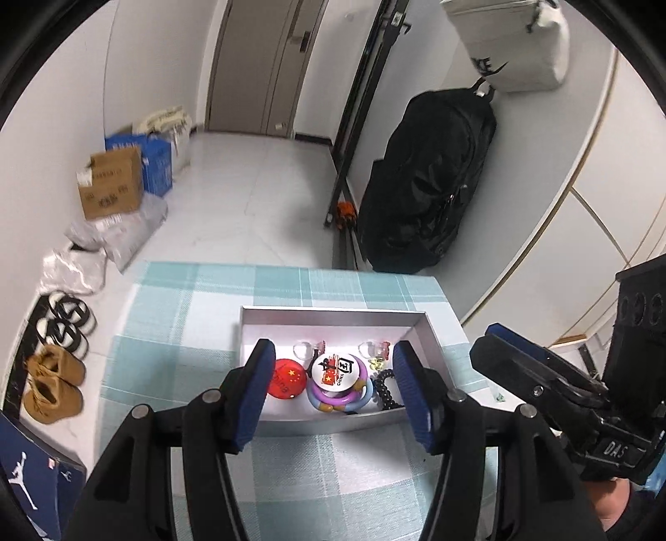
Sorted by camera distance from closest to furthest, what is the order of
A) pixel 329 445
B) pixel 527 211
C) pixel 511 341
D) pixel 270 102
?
pixel 511 341 < pixel 329 445 < pixel 527 211 < pixel 270 102

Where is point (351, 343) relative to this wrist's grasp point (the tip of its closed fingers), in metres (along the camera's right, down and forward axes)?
(0.021, 0.030, 0.139)

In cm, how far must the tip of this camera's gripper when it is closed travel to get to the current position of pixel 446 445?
8.0

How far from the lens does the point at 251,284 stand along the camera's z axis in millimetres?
305

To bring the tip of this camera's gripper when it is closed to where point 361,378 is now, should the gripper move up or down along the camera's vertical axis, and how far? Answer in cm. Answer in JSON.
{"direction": "down", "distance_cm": 4.9}

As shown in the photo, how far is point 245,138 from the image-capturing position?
1.921 metres

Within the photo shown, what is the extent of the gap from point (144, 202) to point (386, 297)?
104.6cm

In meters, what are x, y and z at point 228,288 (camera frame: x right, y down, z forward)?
(-0.125, 0.005, 0.291)

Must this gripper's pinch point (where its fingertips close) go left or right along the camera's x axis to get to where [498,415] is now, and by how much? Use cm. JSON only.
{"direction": "right", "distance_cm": 5.6}

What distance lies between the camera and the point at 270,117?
1.943 m

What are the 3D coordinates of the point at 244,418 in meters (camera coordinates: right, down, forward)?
(-0.028, 0.043, 0.071)

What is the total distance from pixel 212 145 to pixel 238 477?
2171 mm

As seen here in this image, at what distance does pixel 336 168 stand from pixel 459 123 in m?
1.617

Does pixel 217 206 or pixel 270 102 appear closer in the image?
pixel 217 206

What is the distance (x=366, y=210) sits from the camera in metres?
0.629

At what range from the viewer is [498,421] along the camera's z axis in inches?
2.46

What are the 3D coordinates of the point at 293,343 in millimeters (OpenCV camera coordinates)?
(-40, 61, 253)

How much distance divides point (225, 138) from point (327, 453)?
2363mm

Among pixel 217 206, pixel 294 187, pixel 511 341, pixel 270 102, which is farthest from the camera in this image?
pixel 270 102

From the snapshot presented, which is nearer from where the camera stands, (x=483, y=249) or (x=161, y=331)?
(x=161, y=331)

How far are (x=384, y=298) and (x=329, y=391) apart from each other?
0.545ft

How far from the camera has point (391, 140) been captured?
1.698 feet

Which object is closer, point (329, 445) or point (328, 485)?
point (328, 485)

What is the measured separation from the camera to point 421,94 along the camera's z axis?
0.419 metres

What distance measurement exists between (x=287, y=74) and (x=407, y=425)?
2.466 m

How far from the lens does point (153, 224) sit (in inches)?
33.65

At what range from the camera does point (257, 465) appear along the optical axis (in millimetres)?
167
